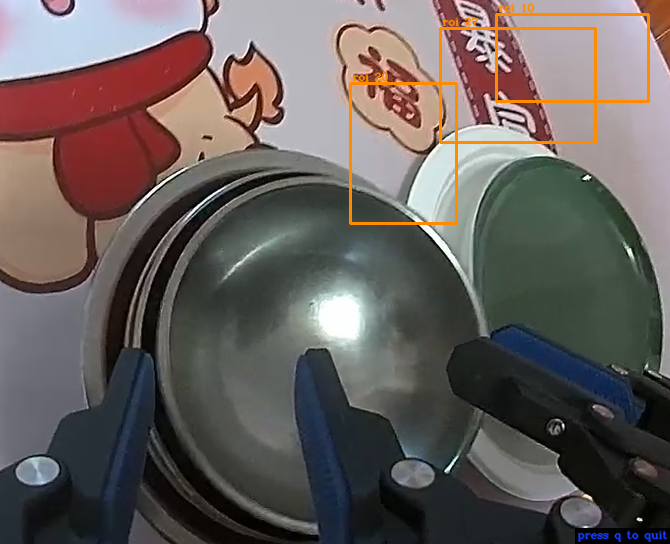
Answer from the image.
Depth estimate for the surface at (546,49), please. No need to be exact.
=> 0.47 metres
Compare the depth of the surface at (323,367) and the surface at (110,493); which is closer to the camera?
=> the surface at (110,493)
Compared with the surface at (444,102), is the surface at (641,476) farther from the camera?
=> no
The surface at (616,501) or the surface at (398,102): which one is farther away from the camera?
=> the surface at (398,102)
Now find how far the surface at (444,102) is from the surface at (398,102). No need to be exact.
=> 0.04 metres
